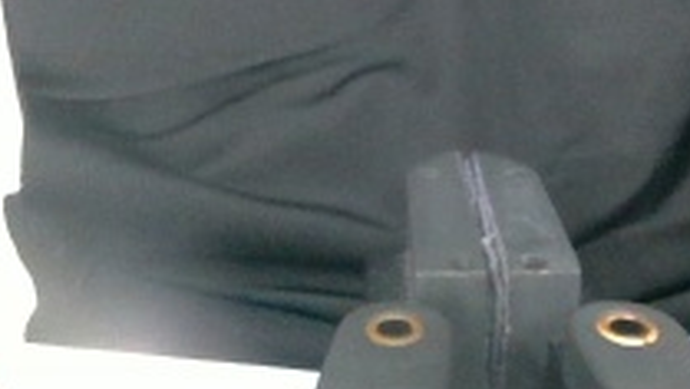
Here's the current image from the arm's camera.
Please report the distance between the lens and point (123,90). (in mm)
Somewhere near 150 mm.

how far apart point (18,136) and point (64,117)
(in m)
I'd say 0.009 m.

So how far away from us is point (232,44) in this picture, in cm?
I'd say 15.8 cm.

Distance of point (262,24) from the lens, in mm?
That's 160 mm.

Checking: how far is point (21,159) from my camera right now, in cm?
It's roughly 14.8 cm from the lens.

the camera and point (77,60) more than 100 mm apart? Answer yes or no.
yes

